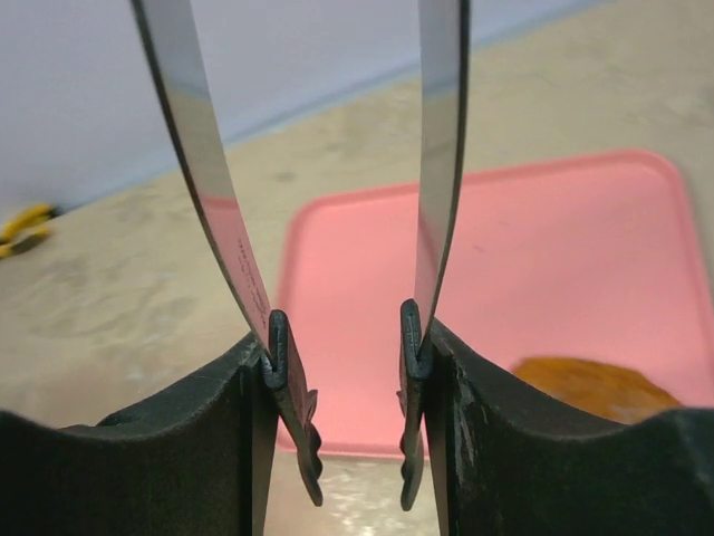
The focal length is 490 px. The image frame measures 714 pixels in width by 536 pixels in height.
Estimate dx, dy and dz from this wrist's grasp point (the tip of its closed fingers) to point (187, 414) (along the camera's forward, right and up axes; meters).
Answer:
(-0.074, -0.025, -0.005)

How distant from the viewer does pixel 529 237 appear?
14.20 inches

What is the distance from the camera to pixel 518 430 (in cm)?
6.1

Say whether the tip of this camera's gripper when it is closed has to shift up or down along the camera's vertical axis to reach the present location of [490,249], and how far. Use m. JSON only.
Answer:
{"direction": "up", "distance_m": 0.032}

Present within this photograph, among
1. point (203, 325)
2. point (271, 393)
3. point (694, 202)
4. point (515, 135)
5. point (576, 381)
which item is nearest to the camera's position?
point (271, 393)

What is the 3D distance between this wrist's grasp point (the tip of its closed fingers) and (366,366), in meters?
0.222

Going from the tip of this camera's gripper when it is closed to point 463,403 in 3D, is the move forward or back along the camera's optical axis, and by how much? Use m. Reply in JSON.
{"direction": "back", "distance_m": 0.064}

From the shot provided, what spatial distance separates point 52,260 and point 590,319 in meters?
0.580

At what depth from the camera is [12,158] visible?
22.46 inches

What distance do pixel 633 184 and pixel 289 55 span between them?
1.118 feet

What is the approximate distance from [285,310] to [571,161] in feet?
0.843

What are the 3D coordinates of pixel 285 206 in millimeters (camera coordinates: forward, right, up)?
(471, -70, 60)

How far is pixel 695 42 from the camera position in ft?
1.257

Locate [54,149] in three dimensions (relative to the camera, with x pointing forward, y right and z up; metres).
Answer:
(0.565, -0.355, 0.139)

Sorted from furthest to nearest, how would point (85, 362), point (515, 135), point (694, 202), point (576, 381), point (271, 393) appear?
1. point (85, 362)
2. point (515, 135)
3. point (694, 202)
4. point (576, 381)
5. point (271, 393)

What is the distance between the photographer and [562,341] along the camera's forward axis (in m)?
0.319

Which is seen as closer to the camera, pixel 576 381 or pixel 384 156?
pixel 576 381

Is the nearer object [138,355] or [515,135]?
[515,135]

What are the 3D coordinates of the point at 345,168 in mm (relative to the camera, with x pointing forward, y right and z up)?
(463, -11, 95)

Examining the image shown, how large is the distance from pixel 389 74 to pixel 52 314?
449 millimetres

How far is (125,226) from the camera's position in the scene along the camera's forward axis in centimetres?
55.2

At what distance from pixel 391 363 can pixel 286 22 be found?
0.335m

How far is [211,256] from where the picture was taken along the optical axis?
482 millimetres

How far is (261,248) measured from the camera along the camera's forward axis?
45.9cm

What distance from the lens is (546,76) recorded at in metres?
0.423

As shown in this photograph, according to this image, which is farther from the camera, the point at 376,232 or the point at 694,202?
the point at 376,232

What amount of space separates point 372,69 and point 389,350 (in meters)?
0.307
